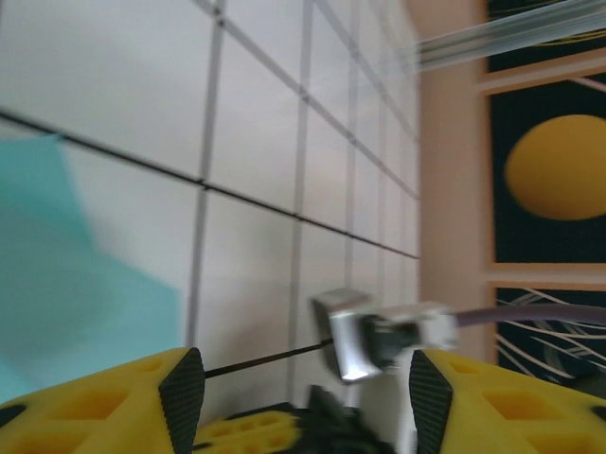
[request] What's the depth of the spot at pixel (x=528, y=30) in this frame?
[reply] around 0.635 m
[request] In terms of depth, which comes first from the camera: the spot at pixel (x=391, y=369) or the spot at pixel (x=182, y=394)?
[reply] the spot at pixel (x=182, y=394)
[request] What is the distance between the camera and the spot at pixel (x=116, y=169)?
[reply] around 0.157 m
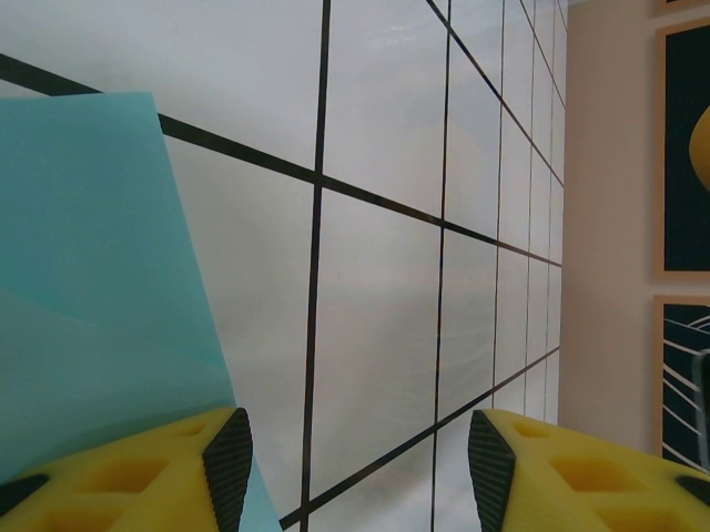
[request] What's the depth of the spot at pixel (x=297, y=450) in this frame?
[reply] around 0.128 m
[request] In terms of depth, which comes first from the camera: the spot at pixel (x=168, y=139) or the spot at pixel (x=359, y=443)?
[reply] the spot at pixel (x=168, y=139)
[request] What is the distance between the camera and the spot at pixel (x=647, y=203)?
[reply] around 0.550 m
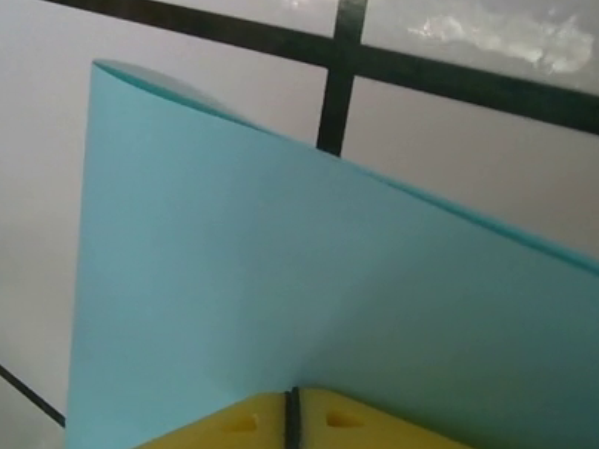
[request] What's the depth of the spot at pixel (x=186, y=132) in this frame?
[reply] around 0.092 m
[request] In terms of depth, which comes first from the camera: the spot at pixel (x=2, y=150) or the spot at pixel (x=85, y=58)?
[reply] the spot at pixel (x=85, y=58)
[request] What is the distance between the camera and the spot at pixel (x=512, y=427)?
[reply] around 0.075 m
